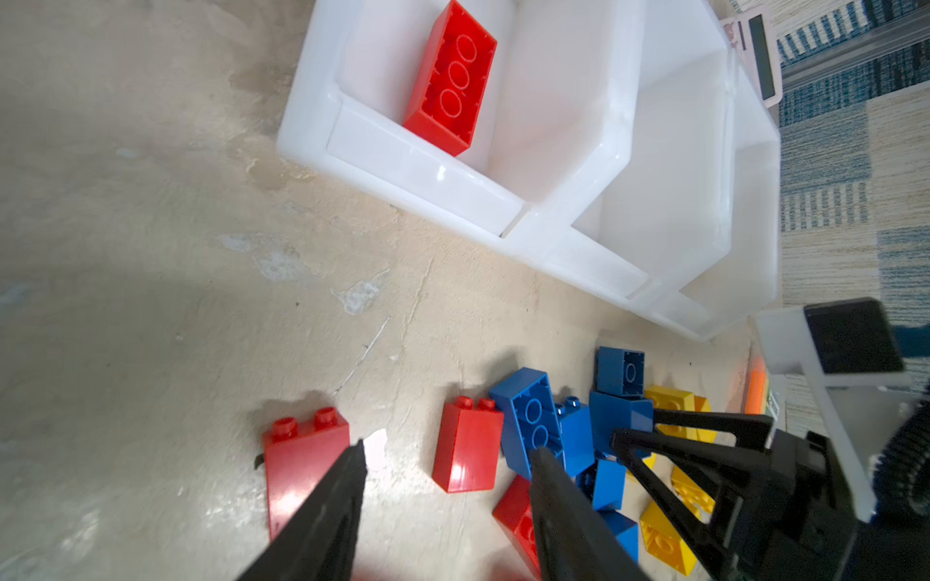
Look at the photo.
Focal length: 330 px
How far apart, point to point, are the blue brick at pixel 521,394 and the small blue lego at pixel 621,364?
10 centimetres
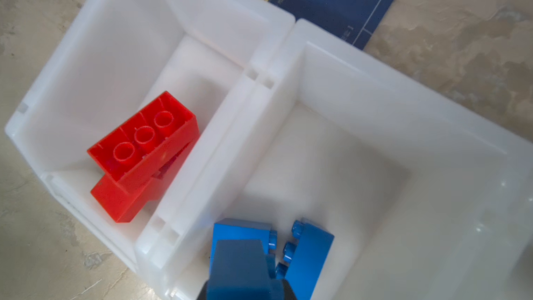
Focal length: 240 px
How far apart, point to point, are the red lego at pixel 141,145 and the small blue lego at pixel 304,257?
12 centimetres
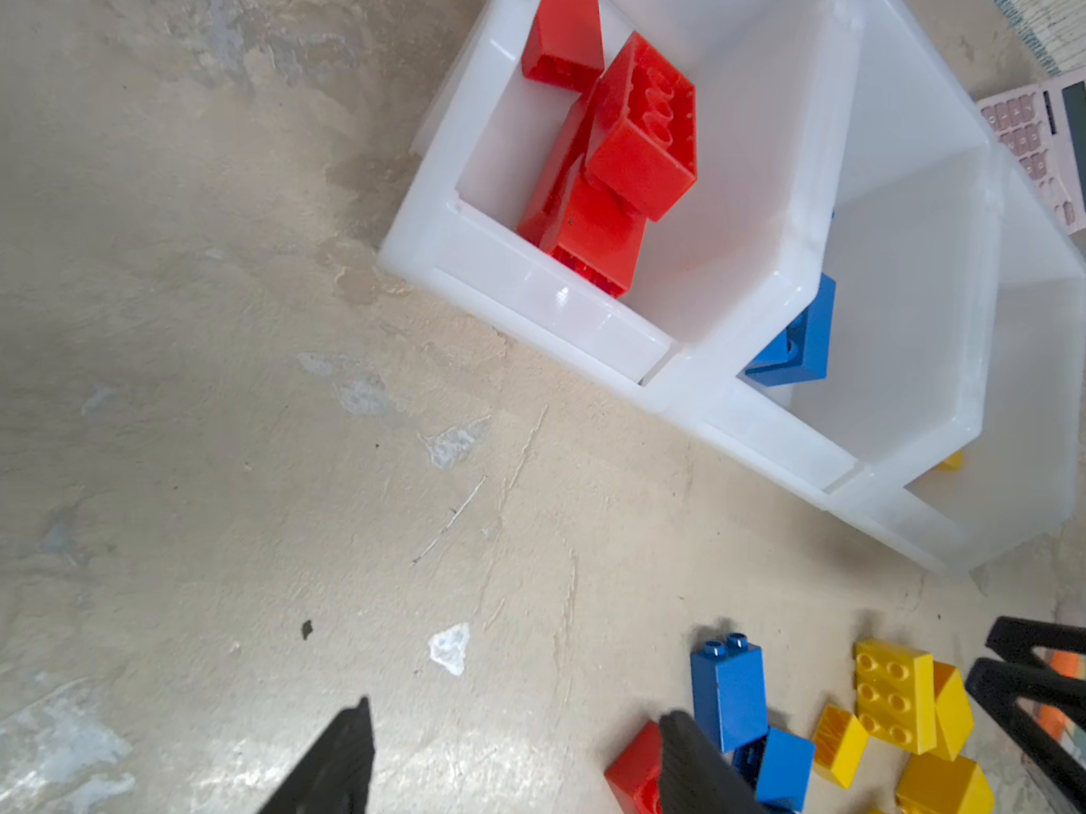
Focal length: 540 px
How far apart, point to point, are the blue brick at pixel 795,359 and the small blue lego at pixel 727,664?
14 centimetres
